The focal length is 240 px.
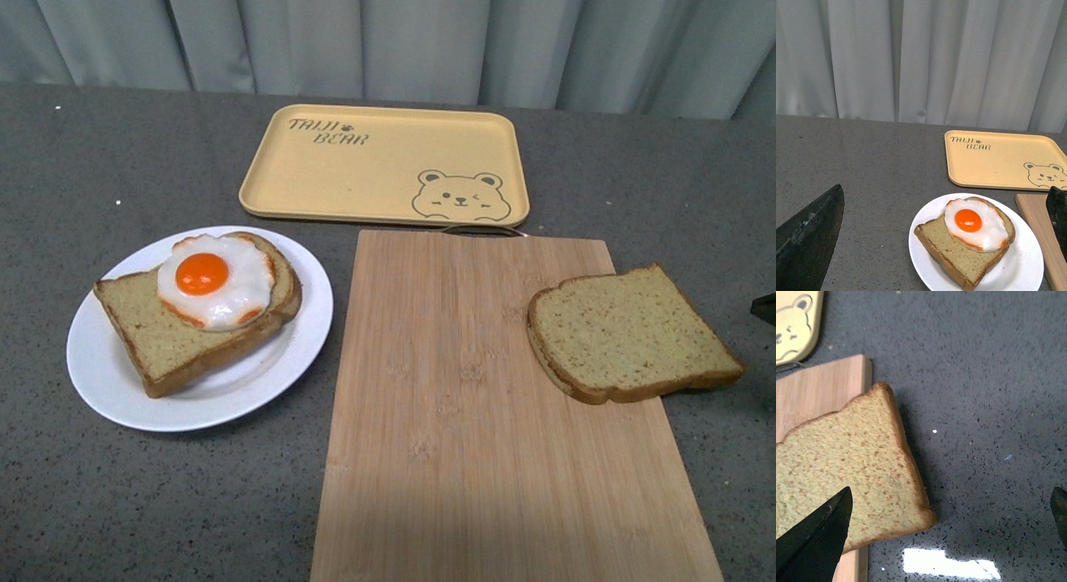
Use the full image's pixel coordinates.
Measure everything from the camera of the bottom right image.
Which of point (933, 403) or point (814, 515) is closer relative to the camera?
point (814, 515)

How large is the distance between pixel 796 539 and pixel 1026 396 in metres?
0.168

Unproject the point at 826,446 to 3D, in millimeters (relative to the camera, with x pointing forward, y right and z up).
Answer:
(197, -77, -8)

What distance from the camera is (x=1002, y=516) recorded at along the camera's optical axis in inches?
6.38

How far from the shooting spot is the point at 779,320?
31.1 cm

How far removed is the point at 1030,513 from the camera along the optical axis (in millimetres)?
157

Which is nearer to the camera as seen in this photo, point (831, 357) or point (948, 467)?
point (948, 467)

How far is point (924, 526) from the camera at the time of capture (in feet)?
0.500

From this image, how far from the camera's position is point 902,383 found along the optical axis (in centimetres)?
22.1

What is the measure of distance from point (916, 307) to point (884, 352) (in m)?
0.056

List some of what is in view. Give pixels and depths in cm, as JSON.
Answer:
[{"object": "board", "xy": [794, 400], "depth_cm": 24.5}]

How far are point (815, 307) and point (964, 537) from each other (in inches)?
11.83

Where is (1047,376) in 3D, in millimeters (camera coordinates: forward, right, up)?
(177, 94, 45)

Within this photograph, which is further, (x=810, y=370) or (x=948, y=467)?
(x=810, y=370)

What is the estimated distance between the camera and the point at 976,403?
0.626 ft

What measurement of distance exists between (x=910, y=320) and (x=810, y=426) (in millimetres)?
139

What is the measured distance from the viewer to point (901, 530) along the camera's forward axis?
156 millimetres

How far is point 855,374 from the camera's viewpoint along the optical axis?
0.736 ft
